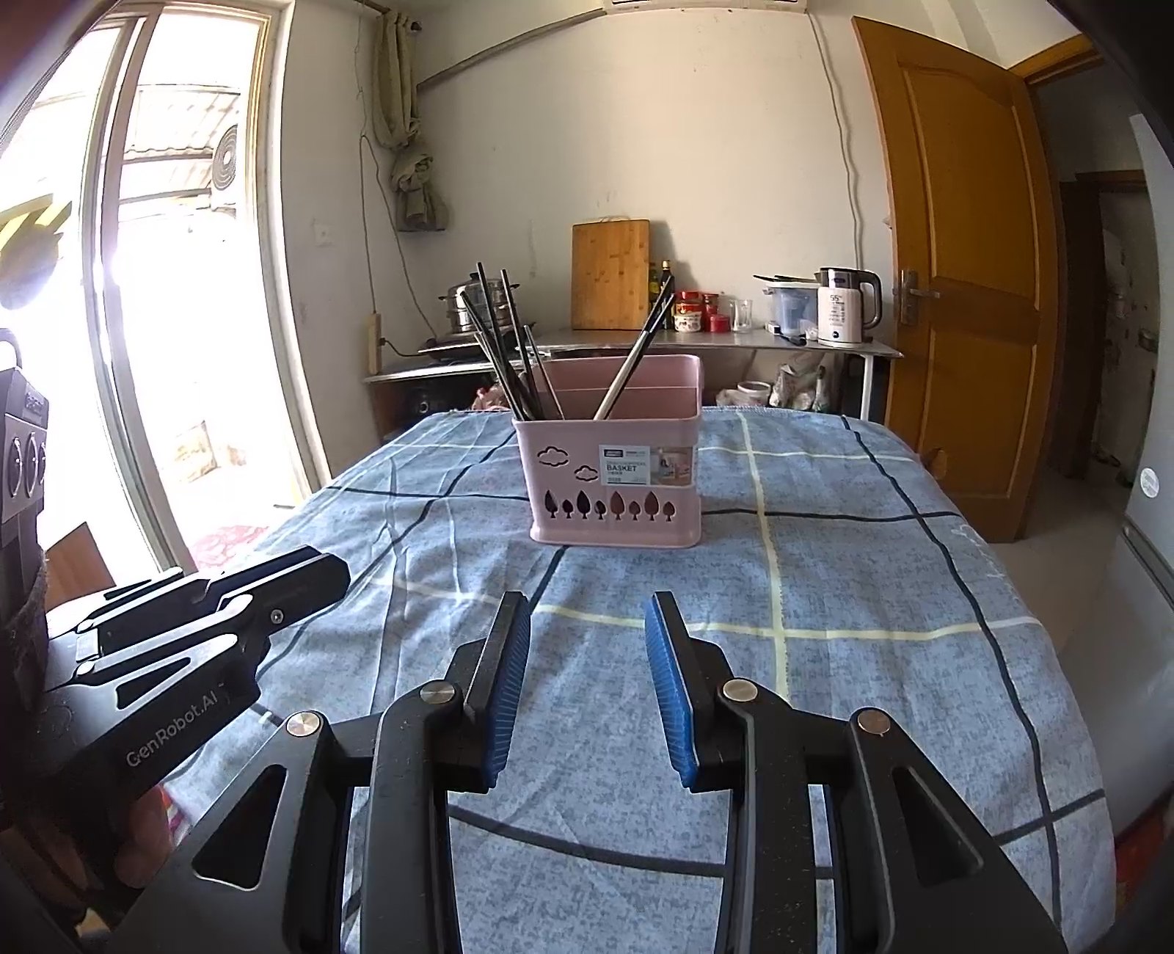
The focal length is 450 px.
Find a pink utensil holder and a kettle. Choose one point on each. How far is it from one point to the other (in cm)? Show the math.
Pink utensil holder: pixel (617, 481), depth ≈ 35.6 cm
Kettle: pixel (841, 299), depth ≈ 105.7 cm
Gap in the image plane ≈ 89.7 cm
Depth gap = 105.7 − 35.6 = 70.1 cm
Total distance = √(gap in the image plane² + depth gap²) = √(89.7² + 70.1²) = 113.8 cm
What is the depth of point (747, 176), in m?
1.312
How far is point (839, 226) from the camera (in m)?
1.292
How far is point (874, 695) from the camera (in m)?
0.200
